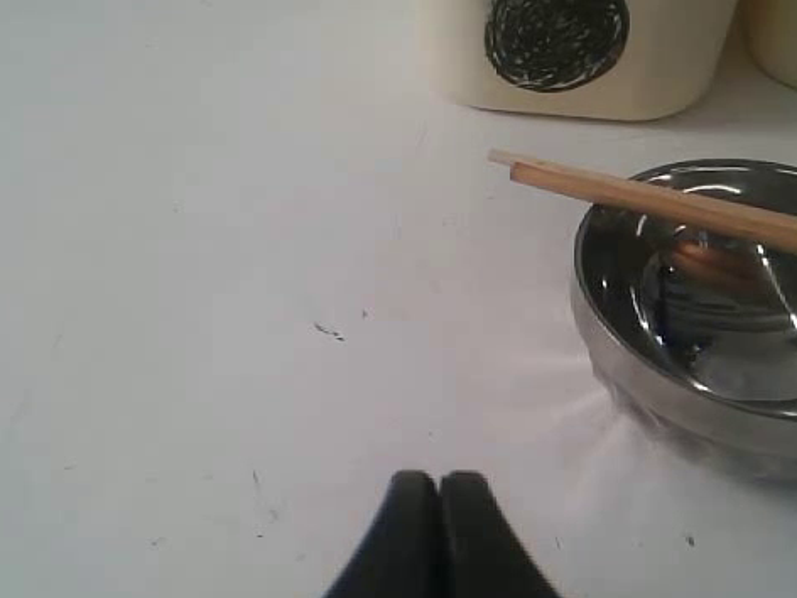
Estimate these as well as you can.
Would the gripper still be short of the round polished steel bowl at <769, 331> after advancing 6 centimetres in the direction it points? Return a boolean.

True

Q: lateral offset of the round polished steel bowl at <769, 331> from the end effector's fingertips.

Right 11.0 centimetres.

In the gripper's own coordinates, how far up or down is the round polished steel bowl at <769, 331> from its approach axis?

Down 3.1 centimetres.

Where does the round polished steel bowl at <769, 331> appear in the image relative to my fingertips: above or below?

Above.

